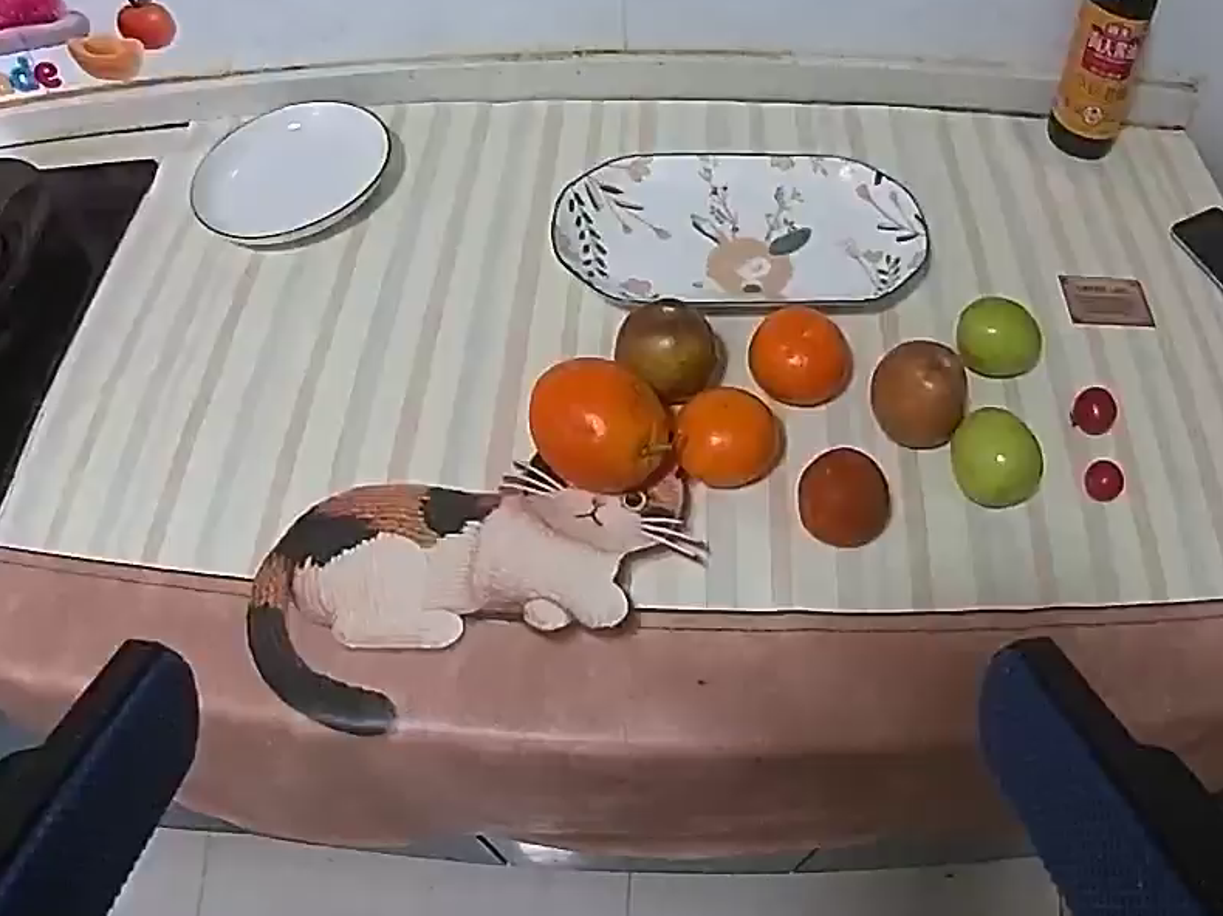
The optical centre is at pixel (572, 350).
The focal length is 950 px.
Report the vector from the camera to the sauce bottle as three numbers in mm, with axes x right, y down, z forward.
(429, -221, 711)
